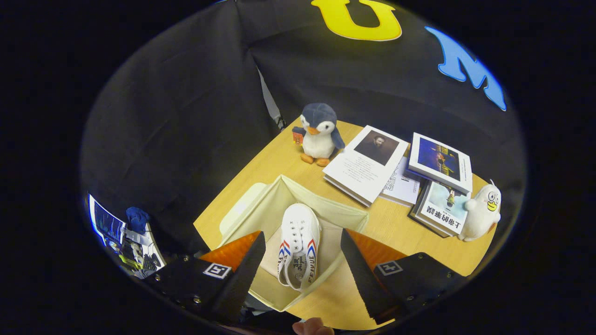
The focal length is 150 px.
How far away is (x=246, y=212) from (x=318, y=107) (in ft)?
1.16

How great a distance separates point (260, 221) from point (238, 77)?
923 mm

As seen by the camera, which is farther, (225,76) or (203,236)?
(225,76)

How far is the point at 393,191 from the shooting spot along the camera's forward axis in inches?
15.38

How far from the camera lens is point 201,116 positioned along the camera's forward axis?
26.18 inches

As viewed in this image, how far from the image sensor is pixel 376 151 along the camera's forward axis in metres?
0.45

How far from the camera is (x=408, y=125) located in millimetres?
507

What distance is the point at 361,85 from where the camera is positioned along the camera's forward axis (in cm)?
50.8

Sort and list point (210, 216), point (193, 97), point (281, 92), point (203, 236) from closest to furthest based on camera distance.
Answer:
1. point (203, 236)
2. point (210, 216)
3. point (193, 97)
4. point (281, 92)

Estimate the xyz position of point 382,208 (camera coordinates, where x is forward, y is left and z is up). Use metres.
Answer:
(0.403, -0.235, -0.120)

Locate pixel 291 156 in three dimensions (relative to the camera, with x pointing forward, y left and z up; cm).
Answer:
(60.8, 4.6, 7.9)

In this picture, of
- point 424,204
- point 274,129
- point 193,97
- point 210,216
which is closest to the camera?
point 424,204

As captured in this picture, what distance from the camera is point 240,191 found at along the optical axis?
0.53m

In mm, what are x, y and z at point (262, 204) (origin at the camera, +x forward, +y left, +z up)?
(313, 87, -76)

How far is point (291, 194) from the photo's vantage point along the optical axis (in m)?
0.39

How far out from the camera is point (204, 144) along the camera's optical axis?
770mm

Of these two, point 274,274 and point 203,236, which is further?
point 203,236

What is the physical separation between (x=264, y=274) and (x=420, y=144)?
0.65m

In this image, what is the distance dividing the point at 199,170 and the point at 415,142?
3.656ft

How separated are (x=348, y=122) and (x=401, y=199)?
1.716 feet

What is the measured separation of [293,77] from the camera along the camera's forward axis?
2.239 ft

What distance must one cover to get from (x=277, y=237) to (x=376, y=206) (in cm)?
30.9
